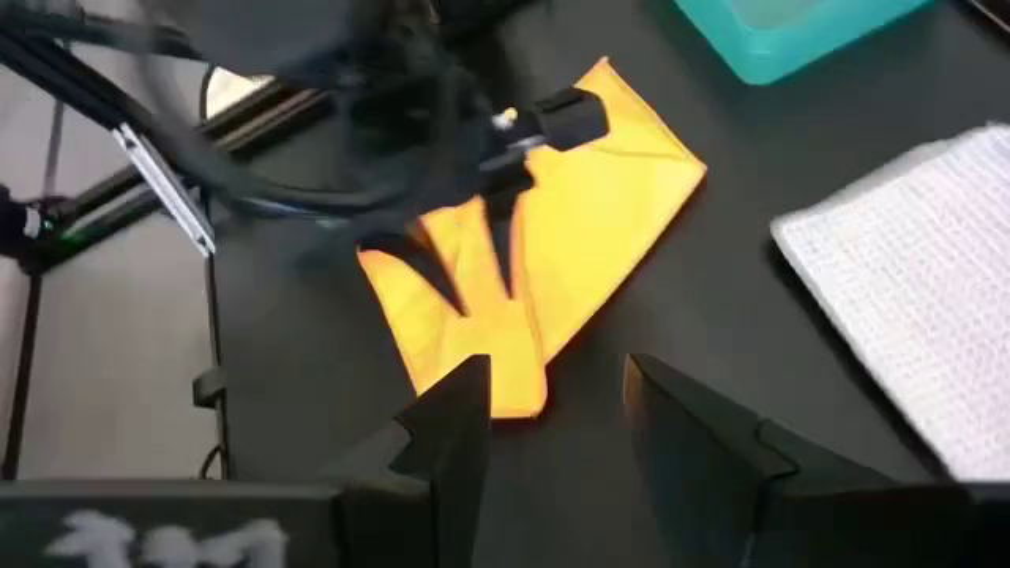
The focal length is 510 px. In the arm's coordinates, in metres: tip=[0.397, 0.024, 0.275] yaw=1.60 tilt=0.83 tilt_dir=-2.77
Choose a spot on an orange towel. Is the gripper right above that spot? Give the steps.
Orange towel: at (608, 196)
Spot straight below the gripper: (662, 467)
Gap right in the picture ~ -0.019 m
Gap up in the picture ~ 0.216 m
Picture right, in the arm's axes = (cos(yaw), sin(yaw)) = (cos(1.60), sin(1.60)) = (-0.029, 1.000)
Picture up, in the arm's axes = (-sin(yaw), cos(yaw)) = (-1.000, -0.029)
Move = gap right * picture right + gap up * picture up = -0.019 * (-0.029, 1.000) + 0.216 * (-1.000, -0.029) = (-0.215, -0.025) m
Target = tip + move = (0.397, 0.024) + (-0.215, -0.025) = (0.182, -0.001) m
Length of the move = sqrt((-0.215)**2 + (-0.025)**2) = 0.216 m
Lined up (within 0.02 m)? 0.216 >= 0.02, so no
